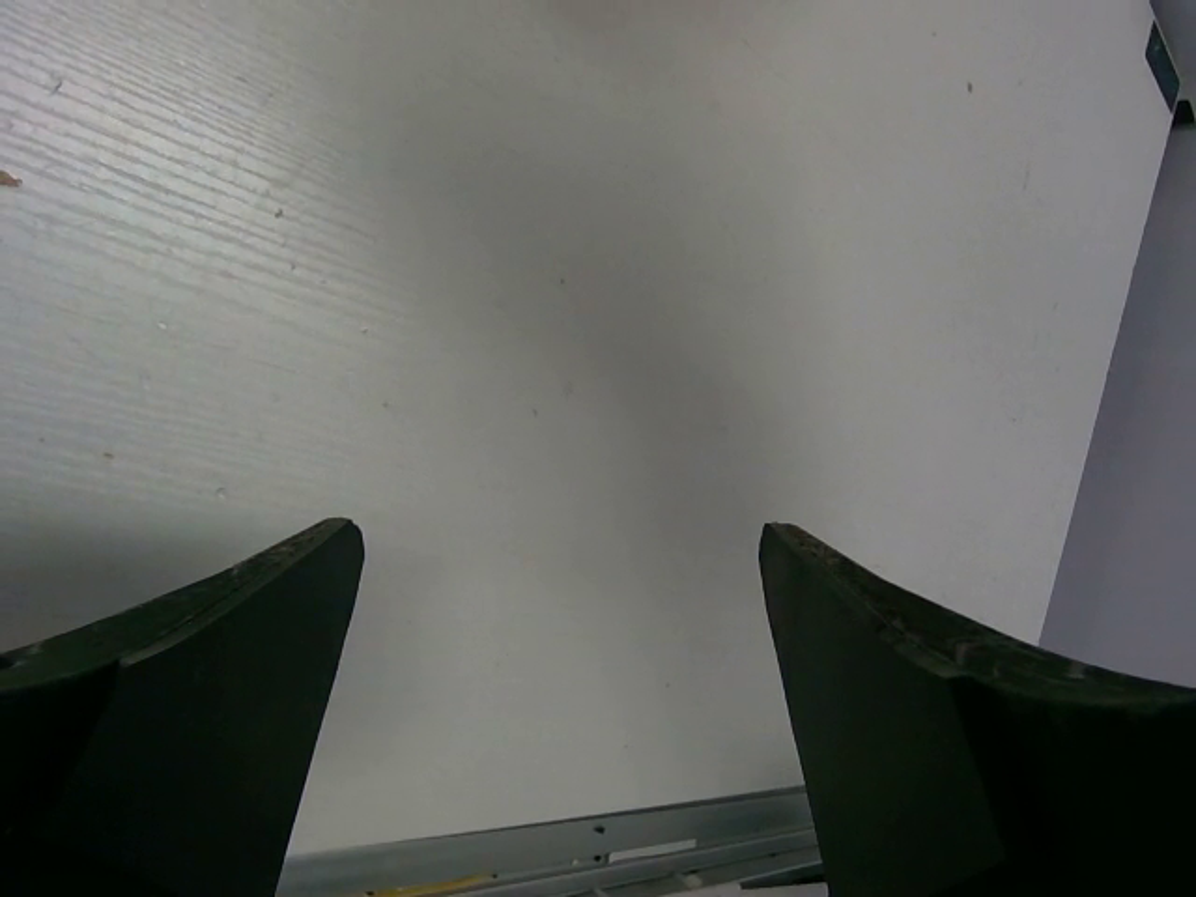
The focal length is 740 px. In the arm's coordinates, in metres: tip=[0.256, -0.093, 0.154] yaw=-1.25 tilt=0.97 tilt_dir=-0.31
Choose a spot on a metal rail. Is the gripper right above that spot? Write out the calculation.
Metal rail: pixel (561, 860)
Spot straight below the gripper: (312, 456)
Offset right in the image ≈ 0.112 m
Offset up in the image ≈ -0.215 m
Image right, in the arm's axes = (cos(yaw), sin(yaw)) = (cos(-1.25), sin(-1.25)) = (0.315, -0.949)
Image up, in the arm's axes = (-sin(yaw), cos(yaw)) = (0.949, 0.315)
Move = offset right * image right + offset up * image up = 0.112 * (0.315, -0.949) + (-0.215) * (0.949, 0.315) = (-0.169, -0.174) m
Target = tip + move = (0.256, -0.093) + (-0.169, -0.174) = (0.087, -0.267) m
Length of the move = sqrt((-0.169)^2 + (-0.174)^2) = 0.243 m
Lined up (within 0.02 m)? 0.243 >= 0.02, so no
